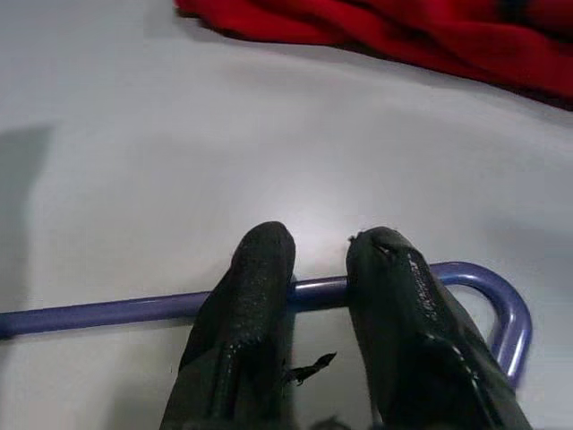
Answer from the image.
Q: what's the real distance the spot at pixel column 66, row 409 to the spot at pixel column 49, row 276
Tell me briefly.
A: About 48 millimeters.
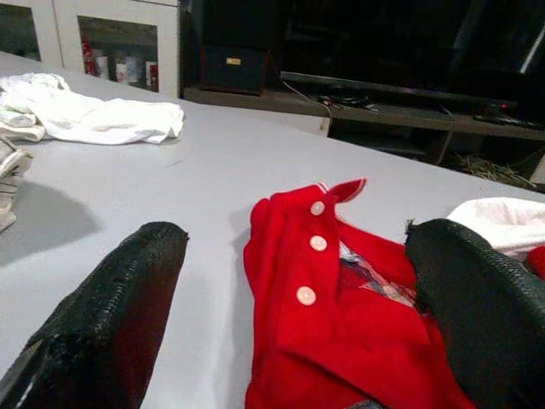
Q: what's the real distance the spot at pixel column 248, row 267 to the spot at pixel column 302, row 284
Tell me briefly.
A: About 72 millimeters.
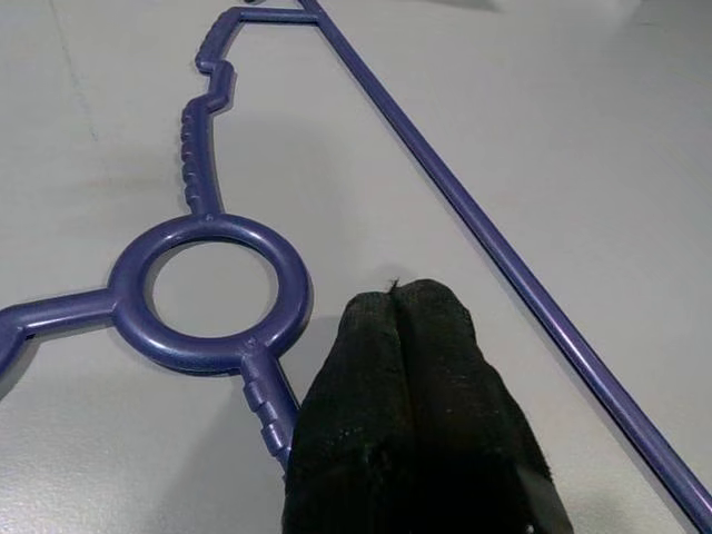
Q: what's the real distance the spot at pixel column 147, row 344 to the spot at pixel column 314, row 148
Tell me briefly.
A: About 84 millimeters.
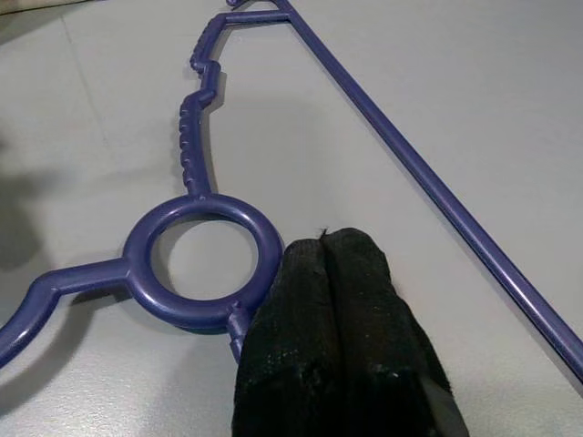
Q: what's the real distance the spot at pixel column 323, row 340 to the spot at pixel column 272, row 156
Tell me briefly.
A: About 93 millimeters.
